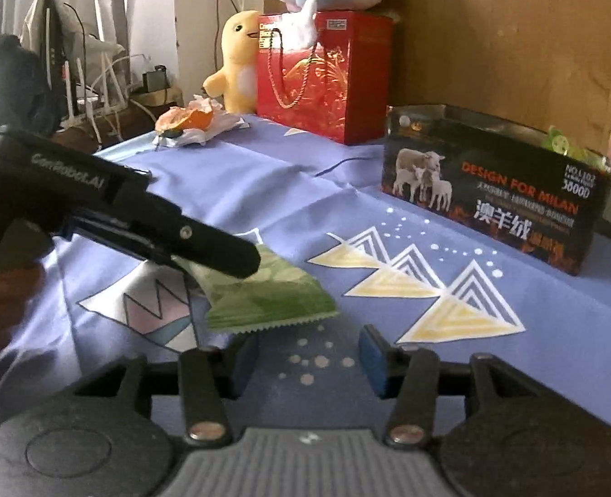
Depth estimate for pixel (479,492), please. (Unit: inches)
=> Looks like 1.5 in.
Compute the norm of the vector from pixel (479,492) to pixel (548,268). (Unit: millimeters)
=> Around 230 mm.
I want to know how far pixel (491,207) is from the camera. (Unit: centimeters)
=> 23.5 cm from the camera.
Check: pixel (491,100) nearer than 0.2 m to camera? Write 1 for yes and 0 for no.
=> 0
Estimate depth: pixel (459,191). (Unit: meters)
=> Somewhere near 0.252 m.
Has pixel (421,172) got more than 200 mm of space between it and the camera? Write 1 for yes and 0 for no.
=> 1
